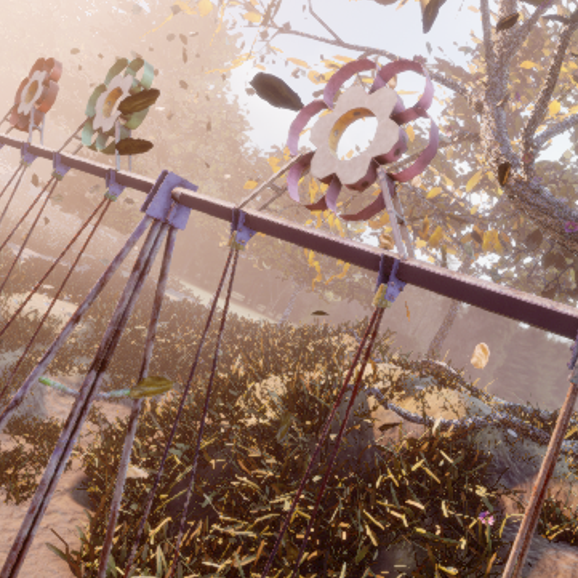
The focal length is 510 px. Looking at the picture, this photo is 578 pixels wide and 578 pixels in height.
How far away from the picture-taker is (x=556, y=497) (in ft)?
37.0

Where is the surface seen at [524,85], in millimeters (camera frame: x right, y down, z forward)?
(16976, -14619, 36068)

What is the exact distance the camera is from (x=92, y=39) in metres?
72.0

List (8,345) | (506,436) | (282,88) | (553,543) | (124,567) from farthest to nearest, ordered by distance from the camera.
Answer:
(8,345) → (506,436) → (553,543) → (124,567) → (282,88)

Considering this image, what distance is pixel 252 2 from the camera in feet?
56.9

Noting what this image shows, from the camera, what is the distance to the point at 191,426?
11400mm

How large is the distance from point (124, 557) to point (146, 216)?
6647mm

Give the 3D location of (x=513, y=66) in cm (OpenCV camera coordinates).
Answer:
(1651, -1634, 3687)

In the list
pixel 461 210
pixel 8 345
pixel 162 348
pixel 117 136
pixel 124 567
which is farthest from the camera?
pixel 461 210

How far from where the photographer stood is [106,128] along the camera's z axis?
5.68 m

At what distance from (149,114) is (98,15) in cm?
3640

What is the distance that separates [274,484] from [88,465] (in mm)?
4765

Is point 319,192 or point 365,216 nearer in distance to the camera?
point 365,216

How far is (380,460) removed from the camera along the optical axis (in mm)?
10580

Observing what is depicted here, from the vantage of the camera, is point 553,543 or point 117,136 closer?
point 117,136

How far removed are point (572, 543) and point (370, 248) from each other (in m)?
9.76

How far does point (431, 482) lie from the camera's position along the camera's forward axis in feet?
32.7

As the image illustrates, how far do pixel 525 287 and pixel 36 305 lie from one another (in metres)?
32.8

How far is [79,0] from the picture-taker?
77561 millimetres

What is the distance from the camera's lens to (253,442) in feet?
38.2

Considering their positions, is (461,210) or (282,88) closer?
(282,88)

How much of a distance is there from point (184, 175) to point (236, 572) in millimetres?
50407

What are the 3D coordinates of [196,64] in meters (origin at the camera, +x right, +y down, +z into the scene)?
(-8.90, -21.78, 50.15)
